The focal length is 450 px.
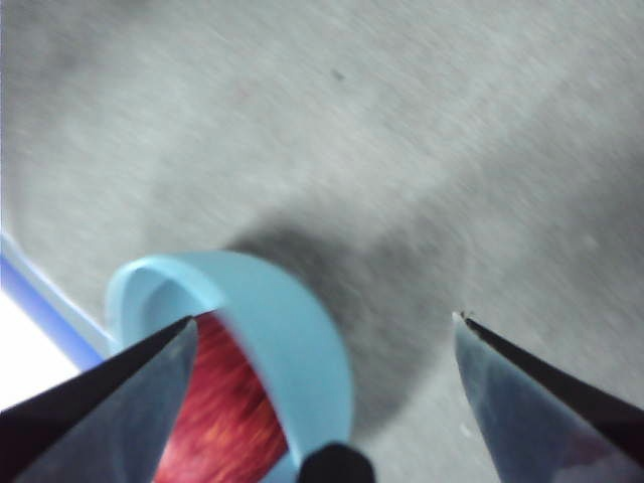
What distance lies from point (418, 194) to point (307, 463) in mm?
157

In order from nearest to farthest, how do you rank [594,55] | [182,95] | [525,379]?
[525,379]
[594,55]
[182,95]

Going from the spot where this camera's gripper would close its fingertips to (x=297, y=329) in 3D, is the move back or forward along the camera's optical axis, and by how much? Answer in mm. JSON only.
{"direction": "forward", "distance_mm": 64}

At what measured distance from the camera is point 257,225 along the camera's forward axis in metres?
0.234

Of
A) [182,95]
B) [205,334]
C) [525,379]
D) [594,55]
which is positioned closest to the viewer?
[525,379]

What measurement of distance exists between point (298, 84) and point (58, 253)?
162 mm

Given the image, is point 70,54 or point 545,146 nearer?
point 545,146

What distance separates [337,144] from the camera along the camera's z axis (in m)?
0.227

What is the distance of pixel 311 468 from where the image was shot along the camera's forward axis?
0.083m

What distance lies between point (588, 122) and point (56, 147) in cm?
27.4

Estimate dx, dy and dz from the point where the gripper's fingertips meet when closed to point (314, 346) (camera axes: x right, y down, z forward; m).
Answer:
(-0.007, 0.021, 0.067)

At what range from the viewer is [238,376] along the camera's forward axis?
0.174 metres

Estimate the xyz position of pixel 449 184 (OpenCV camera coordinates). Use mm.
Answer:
(57, -27, 218)

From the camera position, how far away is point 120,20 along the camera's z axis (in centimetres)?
24.8

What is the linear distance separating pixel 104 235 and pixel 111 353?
0.066m

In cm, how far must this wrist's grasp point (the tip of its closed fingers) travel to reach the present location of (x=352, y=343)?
9.6

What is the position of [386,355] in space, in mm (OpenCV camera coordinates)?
(28, 57, 222)

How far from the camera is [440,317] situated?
21.8cm

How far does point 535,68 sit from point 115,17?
220 millimetres

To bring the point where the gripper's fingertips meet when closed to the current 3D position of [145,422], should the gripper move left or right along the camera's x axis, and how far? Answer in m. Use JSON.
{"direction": "left", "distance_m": 0.040}

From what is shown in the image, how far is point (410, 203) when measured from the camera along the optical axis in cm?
22.1

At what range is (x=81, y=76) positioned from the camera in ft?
0.828

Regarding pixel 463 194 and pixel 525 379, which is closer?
pixel 525 379

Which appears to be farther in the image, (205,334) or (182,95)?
(182,95)

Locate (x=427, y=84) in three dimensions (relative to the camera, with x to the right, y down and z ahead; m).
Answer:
(0.047, -0.075, 0.220)

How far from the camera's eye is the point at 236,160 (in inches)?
9.29

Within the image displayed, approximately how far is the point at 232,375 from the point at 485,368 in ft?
0.326
